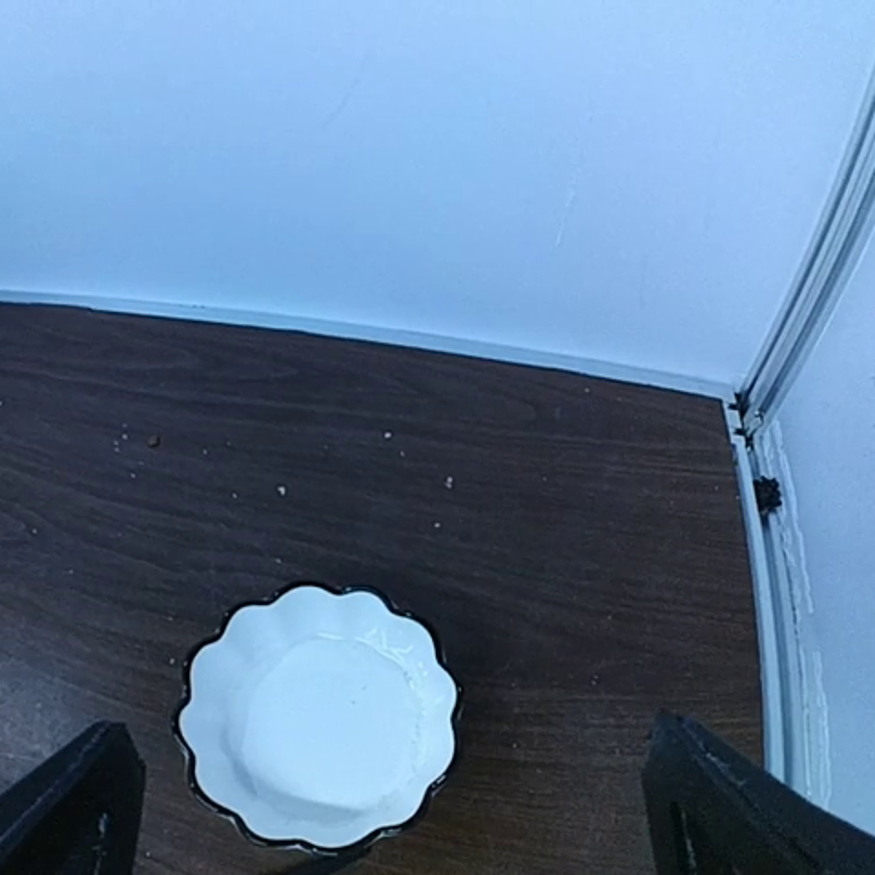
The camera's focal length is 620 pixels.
Does the white bowl seen at (319, 710) lie left or right of the jaws?
Answer:
I'm going with left.
Would a 250 mm advance of the TCP along its approach vector fall short of the white bowl seen at (319, 710)?
Answer:
nope
